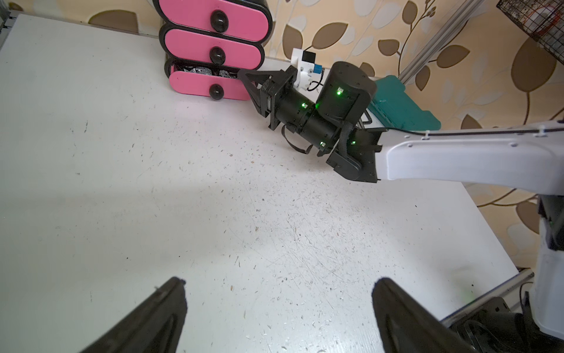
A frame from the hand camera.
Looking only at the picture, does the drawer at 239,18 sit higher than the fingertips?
yes

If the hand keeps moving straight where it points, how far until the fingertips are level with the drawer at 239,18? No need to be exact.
14 inches

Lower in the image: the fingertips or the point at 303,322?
the point at 303,322

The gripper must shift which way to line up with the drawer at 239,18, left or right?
left

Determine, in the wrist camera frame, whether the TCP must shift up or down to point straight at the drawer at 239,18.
up

